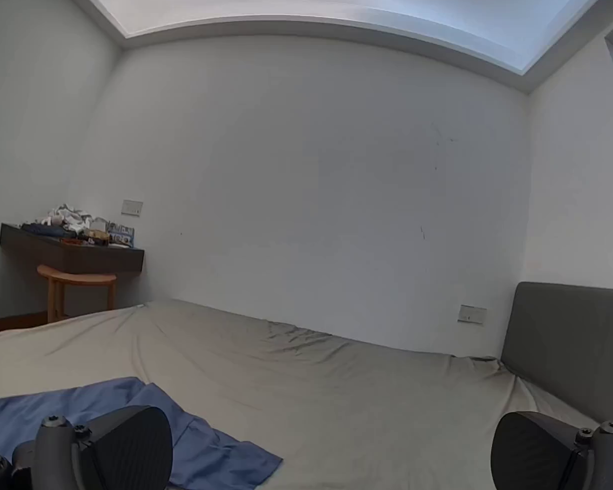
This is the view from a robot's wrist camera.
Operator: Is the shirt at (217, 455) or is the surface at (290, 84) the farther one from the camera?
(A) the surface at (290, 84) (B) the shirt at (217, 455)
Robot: A
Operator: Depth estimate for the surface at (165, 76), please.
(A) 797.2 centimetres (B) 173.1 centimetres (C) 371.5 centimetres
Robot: B
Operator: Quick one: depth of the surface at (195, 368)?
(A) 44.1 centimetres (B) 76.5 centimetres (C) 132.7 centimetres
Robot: B
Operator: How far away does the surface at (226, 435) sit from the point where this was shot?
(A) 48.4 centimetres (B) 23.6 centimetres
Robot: A
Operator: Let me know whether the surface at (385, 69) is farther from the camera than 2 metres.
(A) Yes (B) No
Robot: B
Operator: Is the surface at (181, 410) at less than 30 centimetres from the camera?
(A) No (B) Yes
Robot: A
